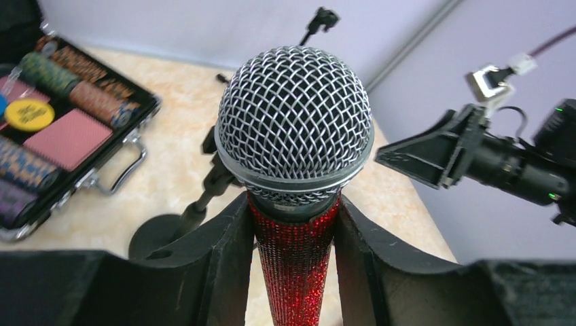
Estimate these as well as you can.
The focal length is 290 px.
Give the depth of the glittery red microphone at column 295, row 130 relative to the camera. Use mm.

85 millimeters

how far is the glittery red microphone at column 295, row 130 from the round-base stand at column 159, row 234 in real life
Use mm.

402 millimeters

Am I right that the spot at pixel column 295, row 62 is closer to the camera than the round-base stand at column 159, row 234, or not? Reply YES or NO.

YES

